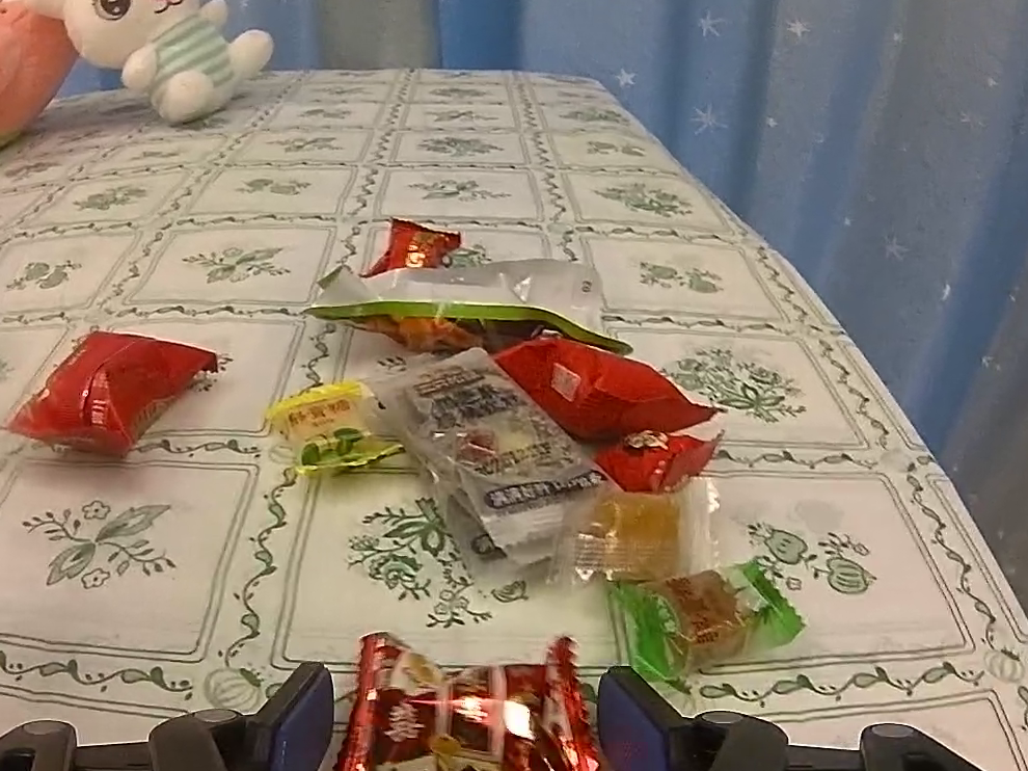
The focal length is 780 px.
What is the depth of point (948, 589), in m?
0.20
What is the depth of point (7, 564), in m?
0.19
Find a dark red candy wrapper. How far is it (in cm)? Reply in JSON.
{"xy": [104, 394], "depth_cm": 21.4}
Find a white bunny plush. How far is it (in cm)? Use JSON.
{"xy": [133, 19], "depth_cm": 46.1}
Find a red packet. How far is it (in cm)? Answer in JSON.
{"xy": [600, 394], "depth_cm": 22.0}
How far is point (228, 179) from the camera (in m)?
0.41
